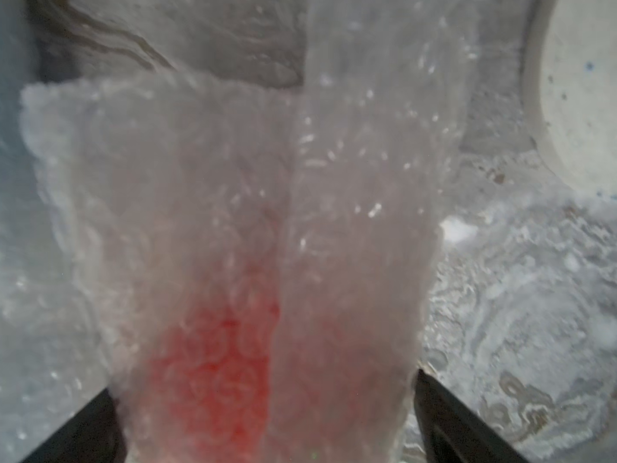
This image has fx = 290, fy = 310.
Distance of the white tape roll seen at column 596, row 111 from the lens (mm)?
140 mm
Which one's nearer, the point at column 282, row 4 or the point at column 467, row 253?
The point at column 282, row 4
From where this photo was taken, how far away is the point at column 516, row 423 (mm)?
186 mm
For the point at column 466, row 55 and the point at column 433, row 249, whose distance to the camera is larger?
The point at column 433, row 249
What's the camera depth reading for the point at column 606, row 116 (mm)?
141 mm
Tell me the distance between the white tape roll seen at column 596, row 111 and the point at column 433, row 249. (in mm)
87 mm
